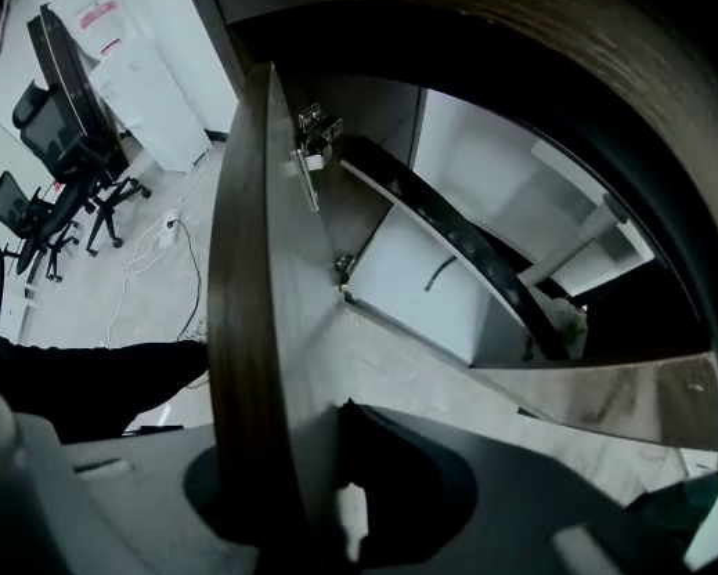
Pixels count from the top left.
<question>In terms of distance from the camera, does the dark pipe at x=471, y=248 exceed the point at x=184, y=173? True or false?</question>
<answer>false</answer>
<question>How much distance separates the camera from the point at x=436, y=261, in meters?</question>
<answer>0.580 meters</answer>
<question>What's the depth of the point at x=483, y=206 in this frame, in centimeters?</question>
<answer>69.7 centimeters</answer>
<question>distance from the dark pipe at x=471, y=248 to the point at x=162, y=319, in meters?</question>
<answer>1.116 meters</answer>
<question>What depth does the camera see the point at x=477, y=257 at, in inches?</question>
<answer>12.1 inches</answer>
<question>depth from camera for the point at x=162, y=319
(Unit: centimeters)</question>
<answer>68.4 centimeters</answer>
